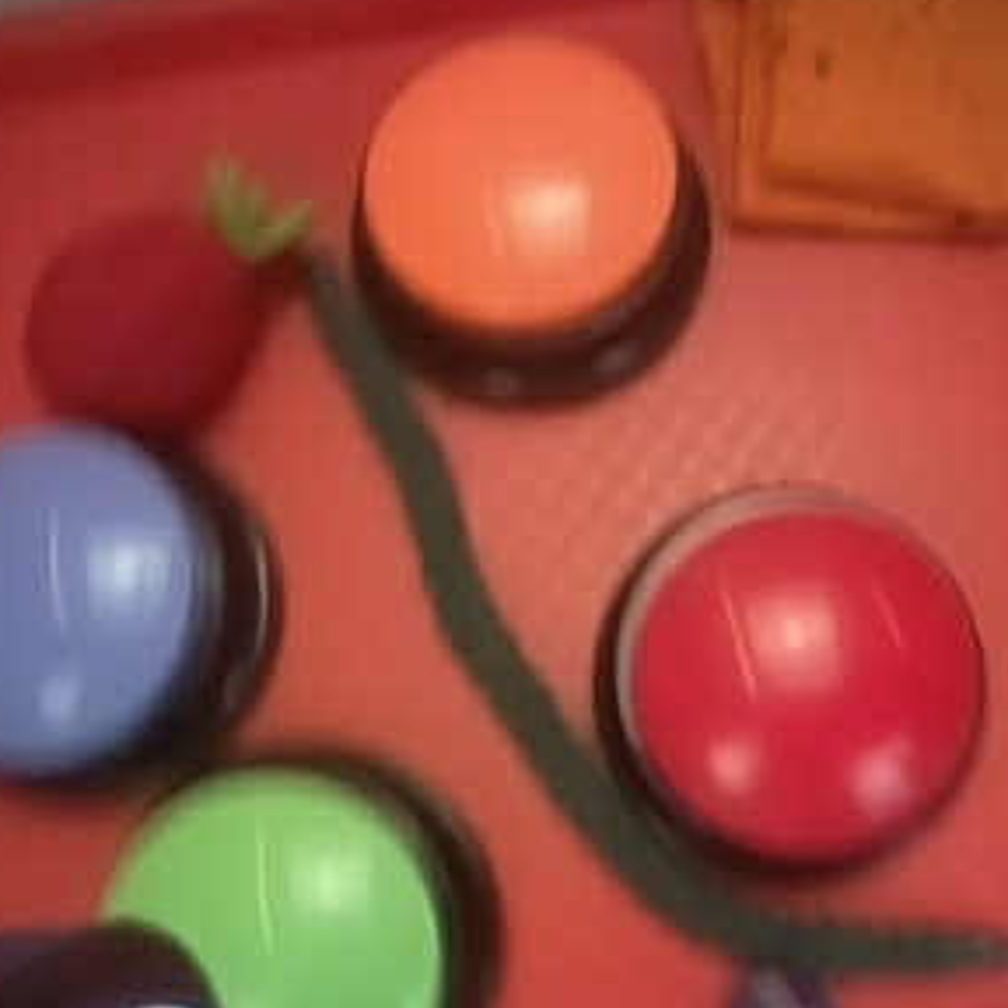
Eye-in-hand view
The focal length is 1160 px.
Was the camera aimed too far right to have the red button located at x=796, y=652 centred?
No.

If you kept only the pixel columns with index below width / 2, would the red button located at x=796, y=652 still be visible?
No.

